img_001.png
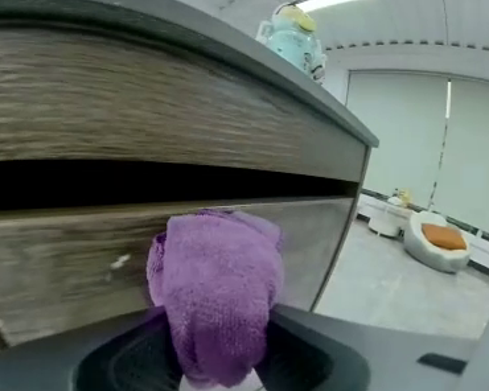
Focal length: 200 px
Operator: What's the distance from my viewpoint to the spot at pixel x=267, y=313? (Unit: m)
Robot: 0.075 meters.
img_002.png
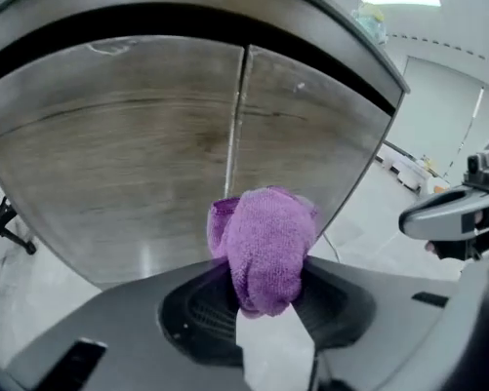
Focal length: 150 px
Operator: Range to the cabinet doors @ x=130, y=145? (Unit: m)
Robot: 0.135 meters.
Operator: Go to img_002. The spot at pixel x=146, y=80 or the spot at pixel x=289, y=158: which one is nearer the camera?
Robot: The spot at pixel x=146, y=80.
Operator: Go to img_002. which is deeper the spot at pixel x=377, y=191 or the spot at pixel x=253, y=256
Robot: The spot at pixel x=377, y=191.
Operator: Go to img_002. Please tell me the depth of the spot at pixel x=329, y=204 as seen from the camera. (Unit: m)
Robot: 0.376 meters.
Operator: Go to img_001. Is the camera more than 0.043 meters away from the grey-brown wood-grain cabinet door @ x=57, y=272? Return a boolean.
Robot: True
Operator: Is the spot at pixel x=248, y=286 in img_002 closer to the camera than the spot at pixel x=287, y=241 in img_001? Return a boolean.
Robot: True
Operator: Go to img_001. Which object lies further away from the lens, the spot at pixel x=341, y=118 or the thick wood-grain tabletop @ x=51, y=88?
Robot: The spot at pixel x=341, y=118.
